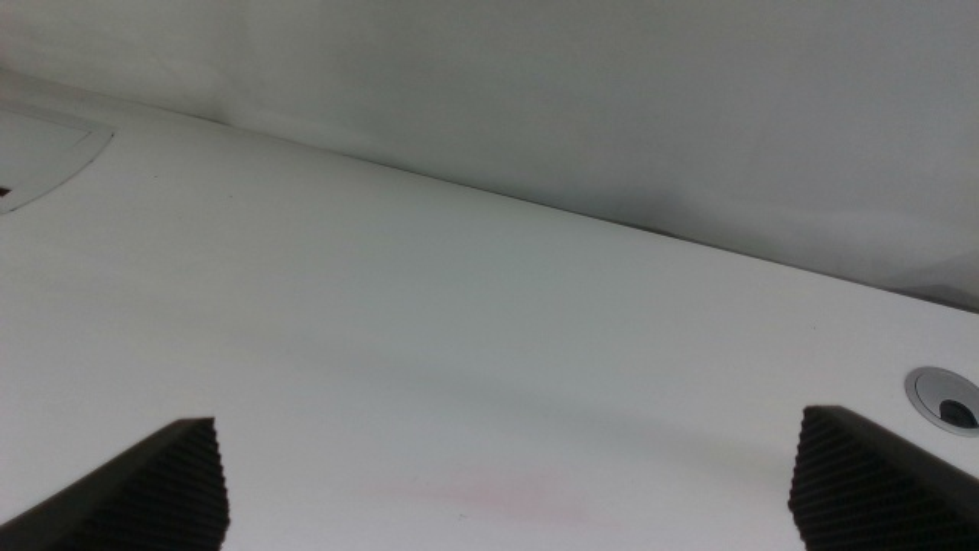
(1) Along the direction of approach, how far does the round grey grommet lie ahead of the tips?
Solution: Roughly 11.6 inches.
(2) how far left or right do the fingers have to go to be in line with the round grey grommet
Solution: Roughly 11.2 inches right.
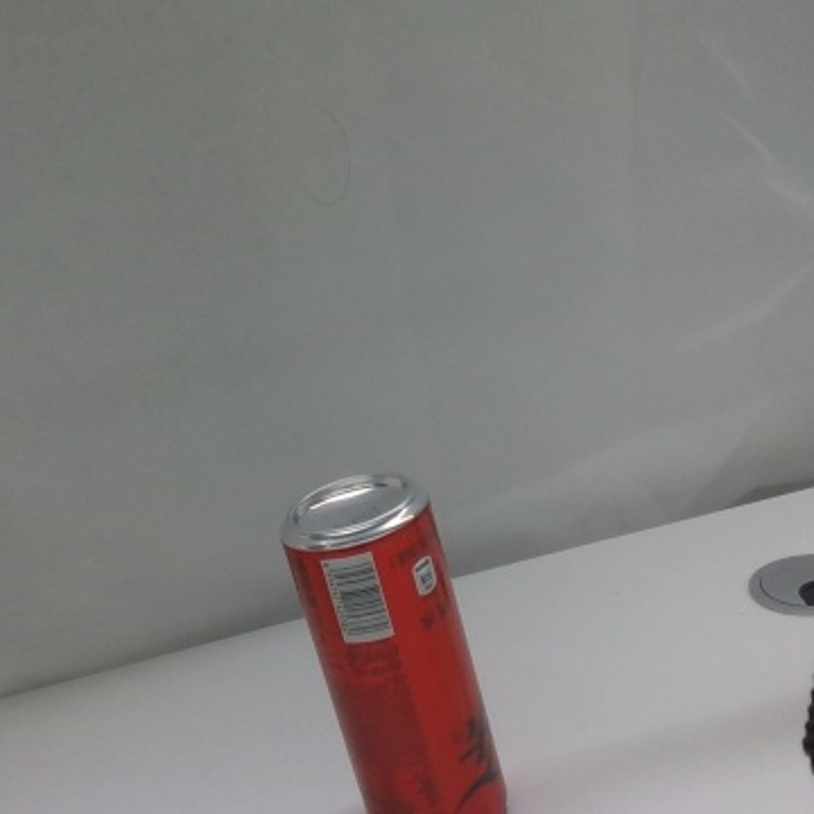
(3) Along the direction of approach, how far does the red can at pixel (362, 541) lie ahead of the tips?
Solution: Roughly 7.9 inches.
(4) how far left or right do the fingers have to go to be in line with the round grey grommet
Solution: Roughly 8.3 inches right.
